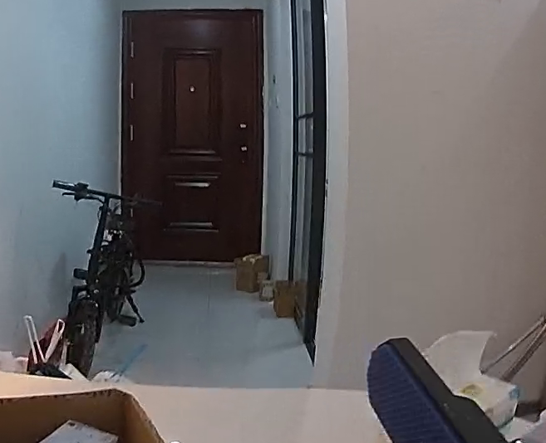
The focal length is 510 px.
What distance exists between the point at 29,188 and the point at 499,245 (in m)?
1.943

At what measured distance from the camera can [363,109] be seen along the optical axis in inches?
63.68

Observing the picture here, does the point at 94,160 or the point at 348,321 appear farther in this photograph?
the point at 94,160

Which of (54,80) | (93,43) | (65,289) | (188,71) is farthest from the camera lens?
(188,71)

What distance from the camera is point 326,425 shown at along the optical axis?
546 millimetres

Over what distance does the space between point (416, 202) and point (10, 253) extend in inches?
61.21

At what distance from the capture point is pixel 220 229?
4.313 meters

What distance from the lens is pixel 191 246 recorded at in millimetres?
4309

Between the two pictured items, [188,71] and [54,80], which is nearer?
[54,80]

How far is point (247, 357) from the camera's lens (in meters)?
2.533

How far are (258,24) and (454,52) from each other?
9.231 ft

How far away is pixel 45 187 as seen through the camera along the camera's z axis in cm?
229.2

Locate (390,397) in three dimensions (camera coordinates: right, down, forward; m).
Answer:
(0.026, 0.037, 0.102)

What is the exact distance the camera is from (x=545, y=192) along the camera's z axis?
1729 millimetres

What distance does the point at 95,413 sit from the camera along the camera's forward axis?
0.373 m

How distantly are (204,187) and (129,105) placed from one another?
940 mm

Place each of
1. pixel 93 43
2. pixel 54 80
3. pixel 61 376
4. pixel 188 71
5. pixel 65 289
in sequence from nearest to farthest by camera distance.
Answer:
pixel 61 376
pixel 54 80
pixel 65 289
pixel 93 43
pixel 188 71

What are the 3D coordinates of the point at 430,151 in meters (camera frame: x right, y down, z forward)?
(0.539, -0.225, 1.658)

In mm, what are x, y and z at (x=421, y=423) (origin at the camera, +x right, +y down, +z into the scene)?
(30, 38, 90)

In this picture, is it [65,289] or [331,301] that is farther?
[65,289]

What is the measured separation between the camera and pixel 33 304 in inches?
84.04

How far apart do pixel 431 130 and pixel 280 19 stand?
85.39 inches

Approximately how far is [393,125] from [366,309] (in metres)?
0.612
